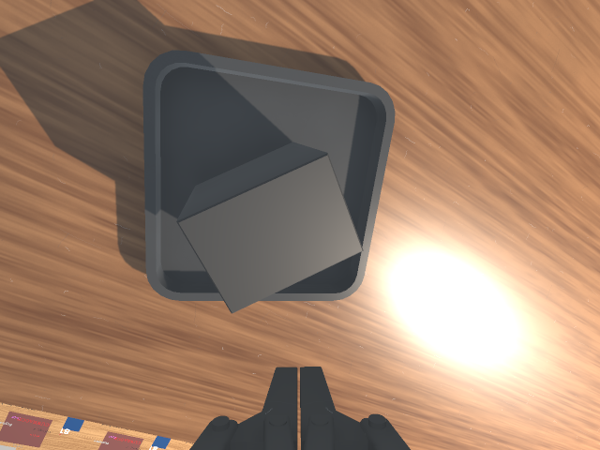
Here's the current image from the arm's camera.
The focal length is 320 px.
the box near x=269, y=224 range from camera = 0.15 m
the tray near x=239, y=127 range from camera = 0.22 m
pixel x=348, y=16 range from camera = 0.22 m
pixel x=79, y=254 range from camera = 0.23 m
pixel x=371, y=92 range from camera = 0.22 m
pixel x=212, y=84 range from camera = 0.21 m
